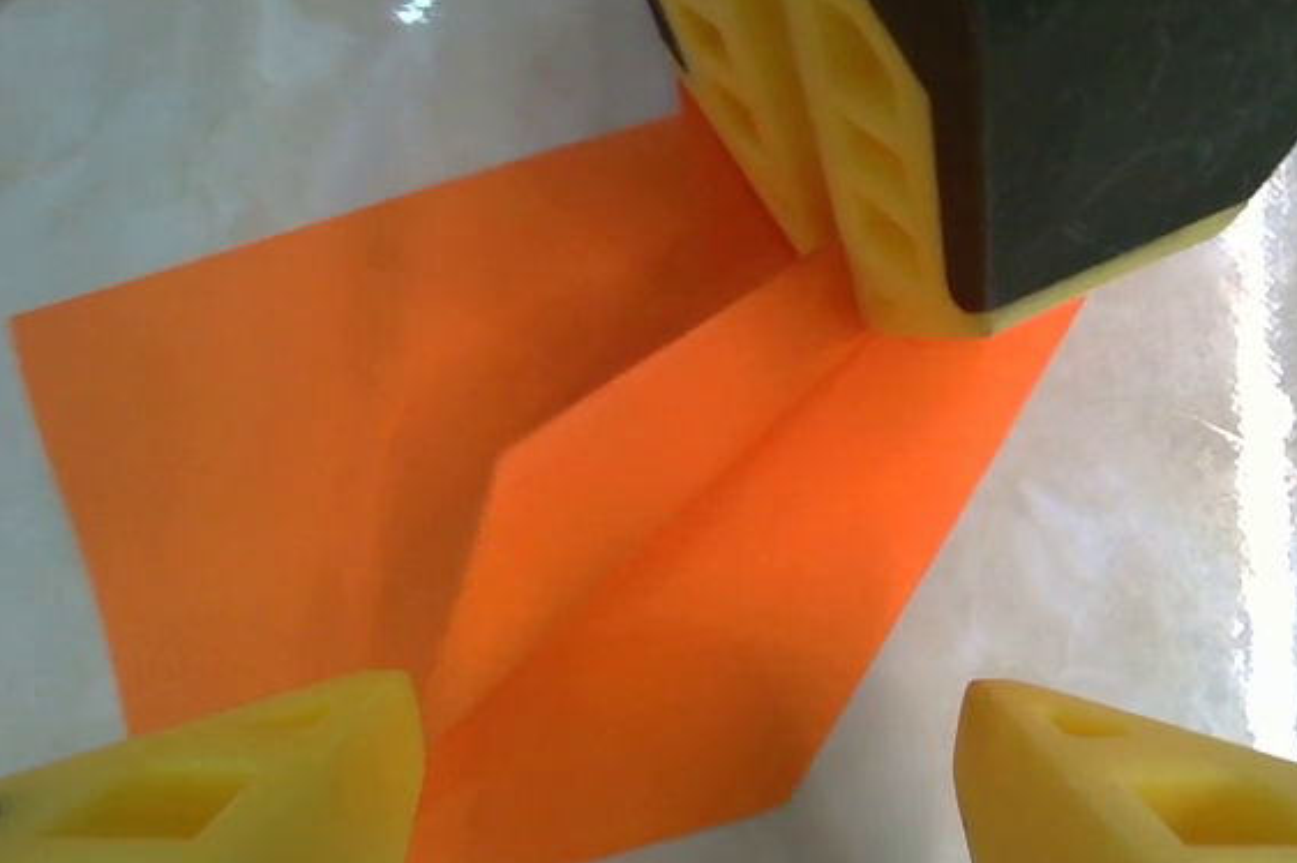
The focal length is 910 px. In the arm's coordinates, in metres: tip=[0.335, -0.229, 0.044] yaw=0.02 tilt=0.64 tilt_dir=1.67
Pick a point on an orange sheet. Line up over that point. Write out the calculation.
Orange sheet: pixel (645, 573)
Where the gripper would land: (705, 683)
Offset right in the image: about -0.009 m
Offset up in the image: about 0.014 m
Image right, in the arm's axes = (cos(yaw), sin(yaw)) = (cos(0.02), sin(0.02)) = (1.000, 0.020)
Image up, in the arm's axes = (-sin(yaw), cos(yaw)) = (-0.020, 1.000)
Move = offset right * image right + offset up * image up = -0.009 * (1.000, 0.020) + 0.014 * (-0.020, 1.000) = (-0.009, 0.014) m
Goal = tip + move = (0.335, -0.229) + (-0.009, 0.014) = (0.326, -0.215) m
Distance to move = sqrt((-0.009)^2 + 0.014^2) = 0.017 m
Already lined up (within 0.02 m)? 0.017 < 0.02, so yes
